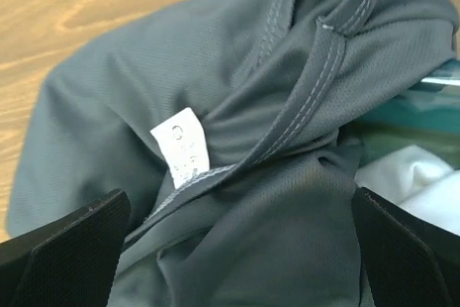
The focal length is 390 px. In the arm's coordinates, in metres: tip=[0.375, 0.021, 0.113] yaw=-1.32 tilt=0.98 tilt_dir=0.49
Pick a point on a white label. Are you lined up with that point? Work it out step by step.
White label: pixel (179, 136)
Where the gripper would land, going straight down: (242, 196)
Offset right in the image ~ -0.030 m
Offset up in the image ~ 0.025 m
Image right, in the arm's axes = (cos(yaw), sin(yaw)) = (cos(-1.32), sin(-1.32)) = (0.248, -0.969)
Image up, in the arm's axes = (-sin(yaw), cos(yaw)) = (0.969, 0.248)
Move = offset right * image right + offset up * image up = -0.030 * (0.248, -0.969) + 0.025 * (0.969, 0.248) = (0.017, 0.035) m
Goal = tip + move = (0.375, 0.021) + (0.017, 0.035) = (0.392, 0.056) m
Length of the move = sqrt(0.017**2 + 0.035**2) = 0.039 m
Lined up (within 0.02 m)? 0.039 >= 0.02, so no
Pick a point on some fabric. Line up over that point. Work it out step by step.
Fabric: pixel (241, 284)
Where the gripper would land, going straight down: (242, 196)
Offset right in the image ~ -0.003 m
Offset up in the image ~ -0.036 m
Image right, in the arm's axes = (cos(yaw), sin(yaw)) = (cos(-1.32), sin(-1.32)) = (0.248, -0.969)
Image up, in the arm's axes = (-sin(yaw), cos(yaw)) = (0.969, 0.248)
Move = offset right * image right + offset up * image up = -0.003 * (0.248, -0.969) + (-0.036) * (0.969, 0.248) = (-0.036, -0.006) m
Goal = tip + move = (0.375, 0.021) + (-0.036, -0.006) = (0.339, 0.015) m
Length of the move = sqrt((-0.036)**2 + (-0.006)**2) = 0.036 m
Lined up already (within 0.02 m)? 0.036 >= 0.02, so no
